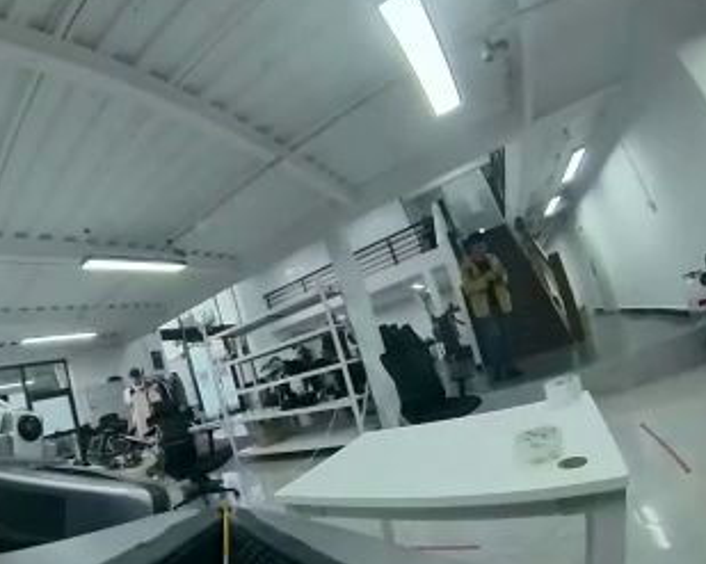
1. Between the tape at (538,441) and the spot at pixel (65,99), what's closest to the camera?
The tape at (538,441).
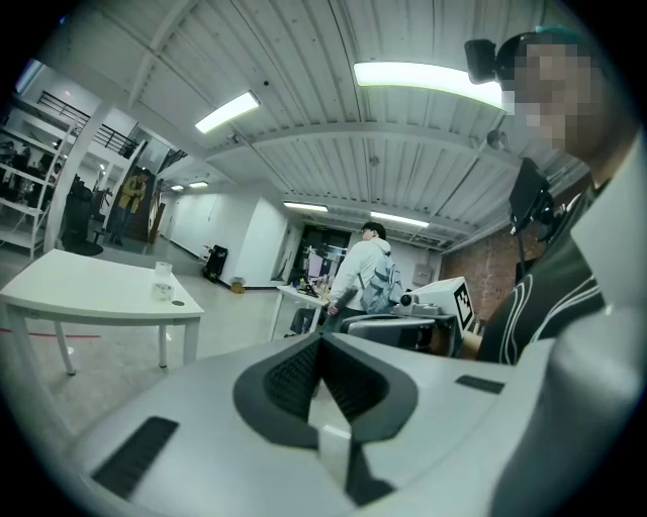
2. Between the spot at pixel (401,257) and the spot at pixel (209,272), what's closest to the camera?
The spot at pixel (209,272).
